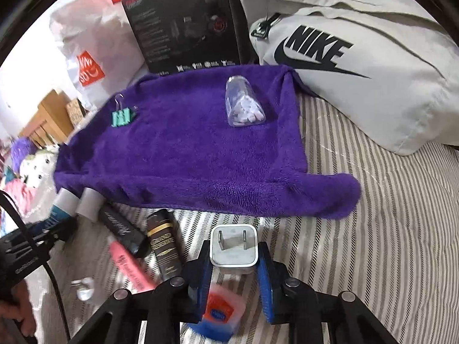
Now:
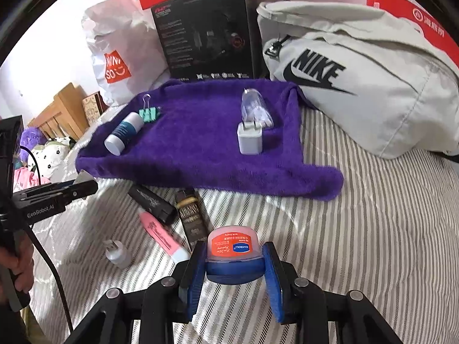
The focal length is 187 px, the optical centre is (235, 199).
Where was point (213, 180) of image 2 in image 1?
[190, 202]
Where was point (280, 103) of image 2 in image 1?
[273, 91]
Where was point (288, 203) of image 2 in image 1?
[288, 224]
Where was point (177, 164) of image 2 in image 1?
[143, 182]
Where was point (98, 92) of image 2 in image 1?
[77, 96]
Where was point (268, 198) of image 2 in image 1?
[261, 219]
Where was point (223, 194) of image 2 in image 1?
[204, 215]
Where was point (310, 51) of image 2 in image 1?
[306, 27]
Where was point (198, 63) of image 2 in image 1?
[177, 53]
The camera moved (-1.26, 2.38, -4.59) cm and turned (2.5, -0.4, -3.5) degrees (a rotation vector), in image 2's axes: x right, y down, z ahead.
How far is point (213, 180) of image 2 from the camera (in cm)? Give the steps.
Same point in image 1: (190, 202)
Lens distortion: small
With the camera's turn undone = (190, 202) rotated by (-2.5, 0.4, 3.5) degrees = (191, 207)
Disparity in y = 207 - 180 = 27 px
Pixels from centre = 207 - 199 = 8 px
Depth = (focal length * move down - pixels from centre * move ahead) / disparity = (187 * 2.38 - 8 * (-4.59)) / 27 = (445.06 - (-36.72)) / 27 = 481.78 / 27 = 17.8 cm
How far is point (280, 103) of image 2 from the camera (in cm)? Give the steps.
Same point in image 1: (273, 91)
Lens distortion: too large to triangulate
Estimated depth ~ 25.3 cm
